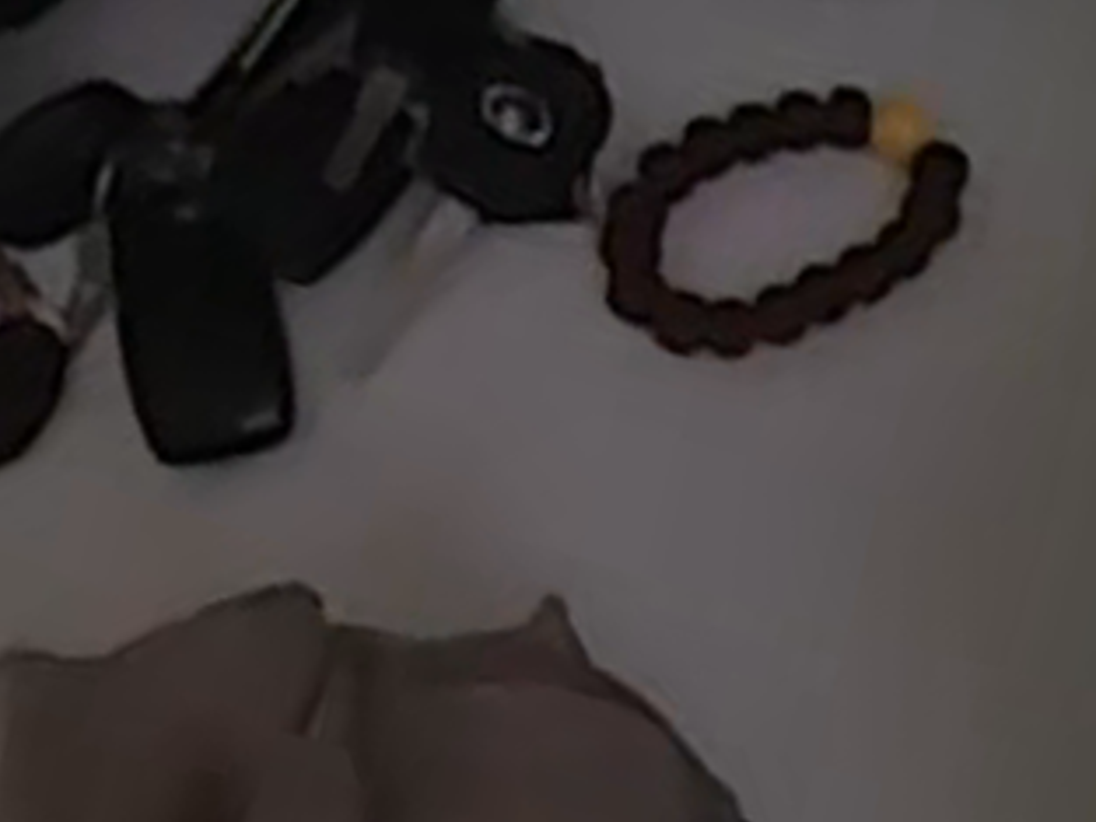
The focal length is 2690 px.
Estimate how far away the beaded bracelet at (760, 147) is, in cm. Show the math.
Edge pixels: (599, 268), (971, 171)
Actual size ~ 8.9 cm
Size in the image = sqrt((971 - 599)**2 + (268 - 171)**2) = 384 px
Distance = focal length * actual size / size in the image = 2690 * 8.9 / 384 = 62.3 cm
